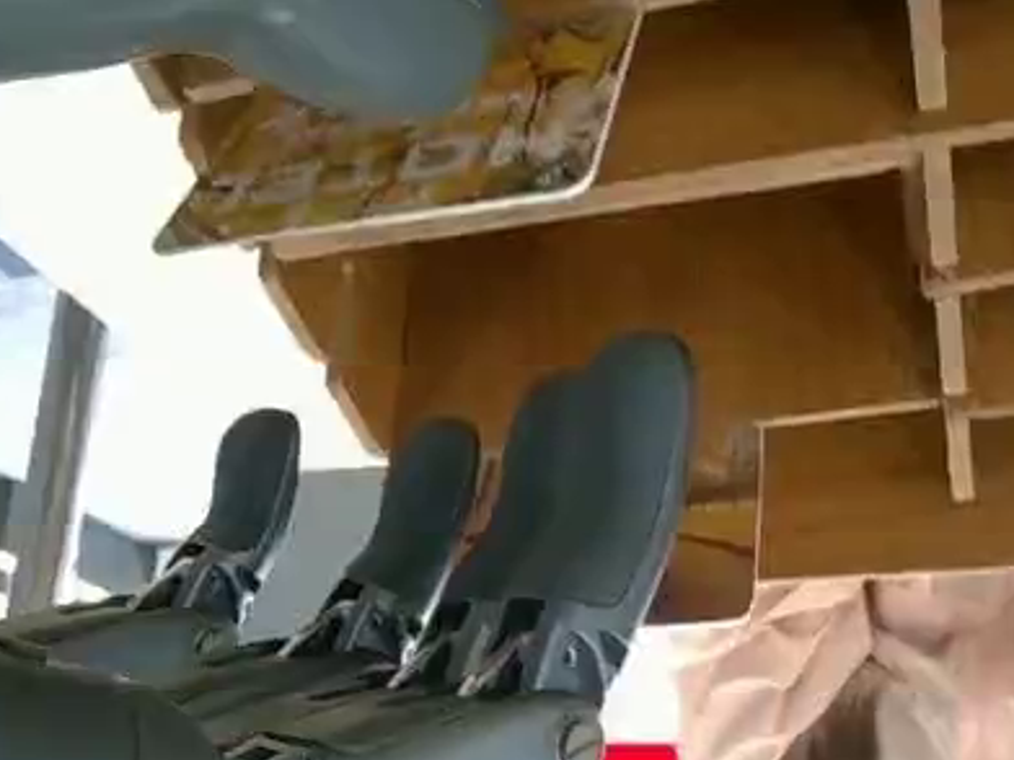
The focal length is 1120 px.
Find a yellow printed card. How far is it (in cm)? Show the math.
Position in the image: (420, 143)
Opposite edges: (194, 185), (618, 93)
Apparent span = sqrt((618 - 194)^2 + (185 - 93)^2) = 434 px
True span ≈ 5.5 cm
Distance from the camera = focal length * true span / apparent span = 1120 * 5.5 / 434 = 14.2 cm
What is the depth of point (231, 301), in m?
0.425
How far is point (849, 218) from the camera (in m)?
0.204
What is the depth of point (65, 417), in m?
1.416
